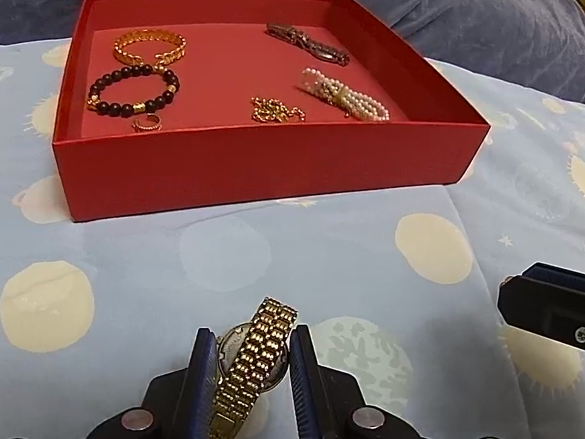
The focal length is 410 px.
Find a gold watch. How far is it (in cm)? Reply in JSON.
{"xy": [245, 382], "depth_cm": 12.0}
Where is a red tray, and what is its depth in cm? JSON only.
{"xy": [212, 155], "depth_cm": 18.0}
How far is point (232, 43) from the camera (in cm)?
32.8
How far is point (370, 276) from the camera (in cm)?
19.5
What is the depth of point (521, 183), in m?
0.262
